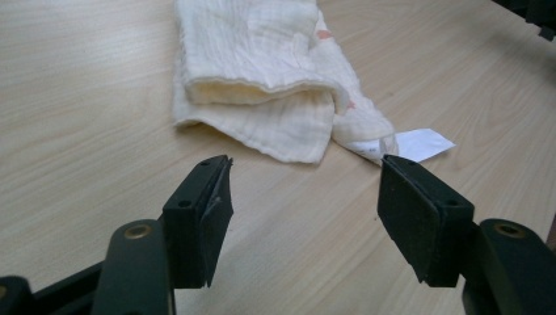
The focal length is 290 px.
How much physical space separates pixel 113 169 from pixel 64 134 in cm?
3.7

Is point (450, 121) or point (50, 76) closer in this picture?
point (50, 76)

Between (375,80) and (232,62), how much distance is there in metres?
0.147

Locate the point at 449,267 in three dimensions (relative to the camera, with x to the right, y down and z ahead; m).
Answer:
(0.044, 0.028, 0.072)

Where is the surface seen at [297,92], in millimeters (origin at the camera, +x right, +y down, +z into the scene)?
(12, -42, 183)

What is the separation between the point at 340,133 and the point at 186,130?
102 mm

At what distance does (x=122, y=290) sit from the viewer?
0.167 ft

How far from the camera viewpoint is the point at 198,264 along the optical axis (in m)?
0.071

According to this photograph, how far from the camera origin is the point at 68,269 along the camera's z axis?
0.126m

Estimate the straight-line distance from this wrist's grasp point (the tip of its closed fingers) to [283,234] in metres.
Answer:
0.057

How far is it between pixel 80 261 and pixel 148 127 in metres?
0.082

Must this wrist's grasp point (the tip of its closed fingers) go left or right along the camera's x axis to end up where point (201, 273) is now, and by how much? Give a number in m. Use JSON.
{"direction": "left", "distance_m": 0.029}

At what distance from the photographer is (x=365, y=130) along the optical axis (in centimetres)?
19.5

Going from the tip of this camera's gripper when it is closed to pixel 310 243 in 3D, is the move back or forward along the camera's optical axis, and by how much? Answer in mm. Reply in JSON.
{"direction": "forward", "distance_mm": 46}

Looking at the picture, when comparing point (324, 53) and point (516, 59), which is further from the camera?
point (516, 59)

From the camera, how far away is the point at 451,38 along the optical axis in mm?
354

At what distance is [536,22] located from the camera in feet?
1.466

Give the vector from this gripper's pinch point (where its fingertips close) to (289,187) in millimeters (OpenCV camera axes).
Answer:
(-3, 11, 62)

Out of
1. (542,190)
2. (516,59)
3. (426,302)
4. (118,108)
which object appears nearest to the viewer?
(426,302)

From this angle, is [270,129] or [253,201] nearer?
[253,201]

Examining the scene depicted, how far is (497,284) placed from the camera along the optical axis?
5.5 cm

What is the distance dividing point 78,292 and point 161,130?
0.425ft

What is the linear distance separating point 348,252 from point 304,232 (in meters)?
0.027

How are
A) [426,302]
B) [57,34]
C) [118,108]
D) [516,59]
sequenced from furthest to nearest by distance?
[516,59] > [57,34] > [118,108] > [426,302]

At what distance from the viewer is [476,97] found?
0.938 ft

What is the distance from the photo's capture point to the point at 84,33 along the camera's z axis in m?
0.211

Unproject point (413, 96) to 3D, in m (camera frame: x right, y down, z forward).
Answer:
(0.125, -0.056, 0.261)
